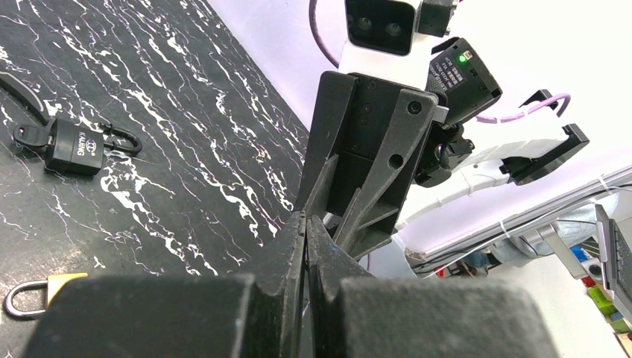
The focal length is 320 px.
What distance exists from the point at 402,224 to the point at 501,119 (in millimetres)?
224

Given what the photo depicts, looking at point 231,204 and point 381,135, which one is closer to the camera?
point 381,135

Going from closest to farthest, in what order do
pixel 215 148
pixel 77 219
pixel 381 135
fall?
1. pixel 381 135
2. pixel 77 219
3. pixel 215 148

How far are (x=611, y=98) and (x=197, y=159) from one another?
2.547 ft

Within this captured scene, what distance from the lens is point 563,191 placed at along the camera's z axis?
69.8 cm

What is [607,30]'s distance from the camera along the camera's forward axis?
0.576m

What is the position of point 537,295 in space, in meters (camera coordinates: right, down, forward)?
(1.897, 0.947, 2.655)

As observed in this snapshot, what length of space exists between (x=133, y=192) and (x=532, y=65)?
74.5 centimetres

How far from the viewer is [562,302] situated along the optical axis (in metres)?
2.498

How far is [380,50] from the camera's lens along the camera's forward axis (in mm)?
203

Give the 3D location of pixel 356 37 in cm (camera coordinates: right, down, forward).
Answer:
(2.9, -9.1, 20.3)

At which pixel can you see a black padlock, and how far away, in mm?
(75,148), 347 mm

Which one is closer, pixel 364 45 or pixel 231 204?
pixel 364 45

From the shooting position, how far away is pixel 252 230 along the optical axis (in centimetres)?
51.2

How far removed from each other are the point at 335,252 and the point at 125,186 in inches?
14.98

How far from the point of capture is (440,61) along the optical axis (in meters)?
0.254

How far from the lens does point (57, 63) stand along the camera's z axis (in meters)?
0.413

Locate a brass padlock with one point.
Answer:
(58, 288)

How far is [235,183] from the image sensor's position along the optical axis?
539mm
